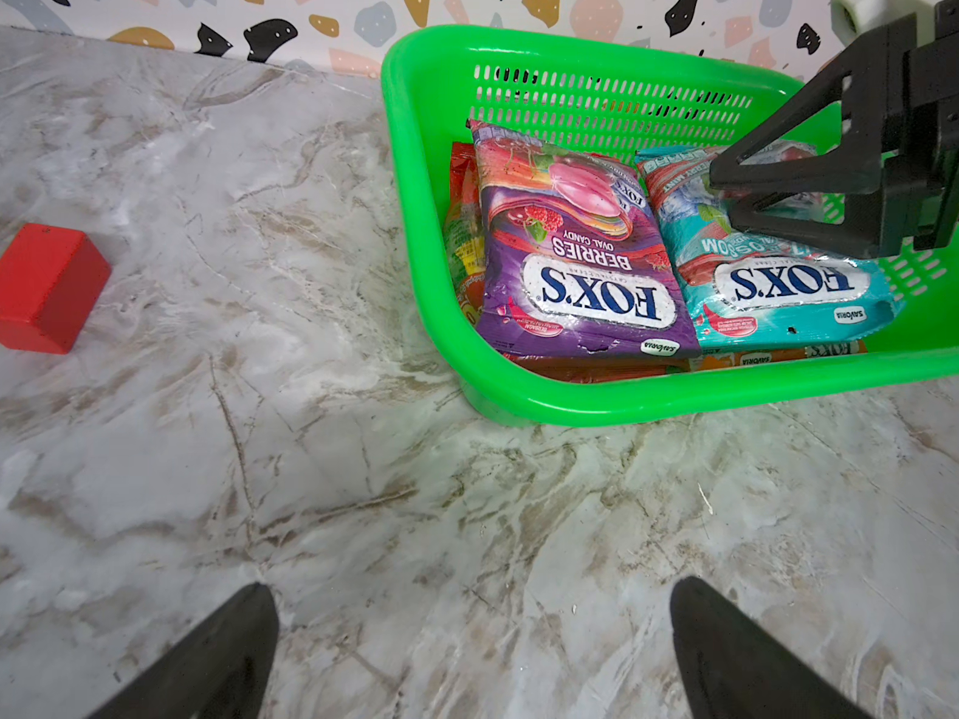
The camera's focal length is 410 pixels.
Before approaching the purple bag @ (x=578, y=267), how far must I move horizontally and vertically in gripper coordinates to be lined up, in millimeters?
right: 55 mm, up: 36 mm

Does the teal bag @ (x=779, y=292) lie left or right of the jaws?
right

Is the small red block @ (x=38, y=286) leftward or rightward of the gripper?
left

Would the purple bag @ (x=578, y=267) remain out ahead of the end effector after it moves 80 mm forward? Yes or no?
yes

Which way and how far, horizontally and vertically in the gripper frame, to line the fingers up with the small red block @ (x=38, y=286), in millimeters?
left: 213 mm, up: 32 mm

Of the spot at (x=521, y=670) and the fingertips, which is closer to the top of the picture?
the fingertips

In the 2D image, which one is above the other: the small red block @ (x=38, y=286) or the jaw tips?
the small red block @ (x=38, y=286)

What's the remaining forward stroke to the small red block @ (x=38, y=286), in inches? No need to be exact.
approximately 5 in

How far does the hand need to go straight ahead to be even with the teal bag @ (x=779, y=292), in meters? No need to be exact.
approximately 0.17 m

